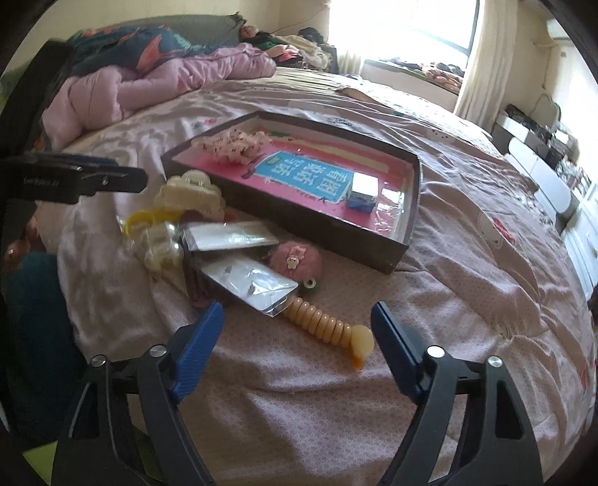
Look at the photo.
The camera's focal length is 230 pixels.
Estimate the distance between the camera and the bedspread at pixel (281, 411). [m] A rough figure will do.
0.11 m.
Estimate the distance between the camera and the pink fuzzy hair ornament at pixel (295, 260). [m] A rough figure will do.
0.17 m.
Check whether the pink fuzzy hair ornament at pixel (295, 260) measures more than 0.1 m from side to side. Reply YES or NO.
NO.
